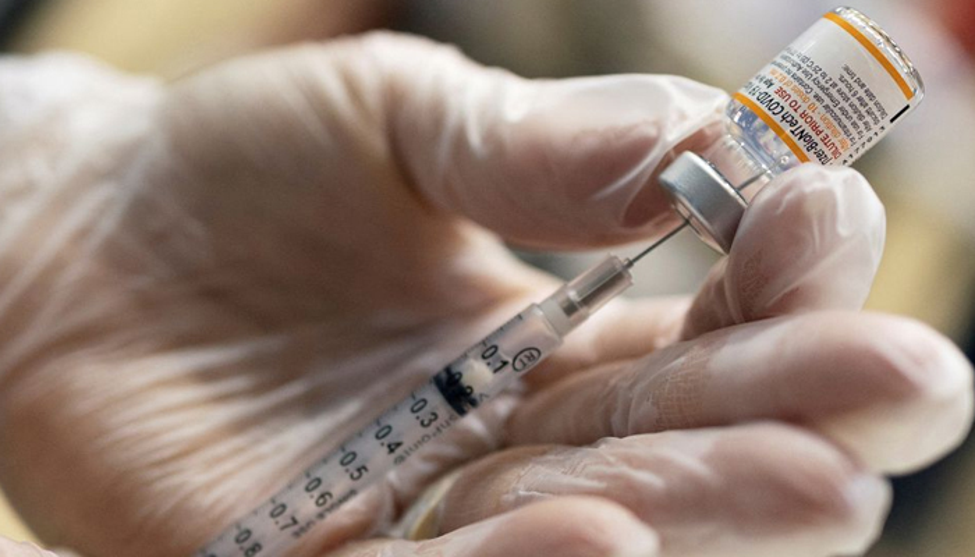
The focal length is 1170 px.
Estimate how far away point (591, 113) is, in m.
0.175
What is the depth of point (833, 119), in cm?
14.8
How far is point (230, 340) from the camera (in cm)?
21.6
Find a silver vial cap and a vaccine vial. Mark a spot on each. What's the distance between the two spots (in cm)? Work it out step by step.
Silver vial cap: at (704, 199), depth ≈ 15.2 cm
Vaccine vial: at (797, 119), depth ≈ 14.9 cm
Difference across the image ≈ 1.5 cm
Depth difference = 15.2 - 14.9 = 0.3 cm
Straight-line distance = √(difference across the image² + depth difference²) = √(1.5² + 0.3²) = 1.5 cm
